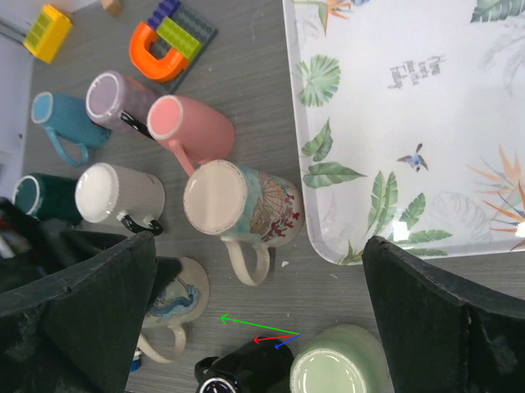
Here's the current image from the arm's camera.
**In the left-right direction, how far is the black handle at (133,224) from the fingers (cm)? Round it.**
Left: 18 cm.

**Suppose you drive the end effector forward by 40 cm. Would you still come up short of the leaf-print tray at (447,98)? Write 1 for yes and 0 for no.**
0

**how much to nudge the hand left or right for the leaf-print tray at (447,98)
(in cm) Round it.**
Right: 20 cm.

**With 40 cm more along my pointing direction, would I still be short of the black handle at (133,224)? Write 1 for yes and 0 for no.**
0

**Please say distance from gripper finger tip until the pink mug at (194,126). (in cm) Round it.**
33 cm.

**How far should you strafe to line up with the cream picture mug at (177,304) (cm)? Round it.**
Left: 11 cm.

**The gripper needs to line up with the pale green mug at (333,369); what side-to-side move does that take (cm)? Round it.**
Right: 7 cm.

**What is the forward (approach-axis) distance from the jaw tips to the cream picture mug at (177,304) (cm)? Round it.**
10 cm.

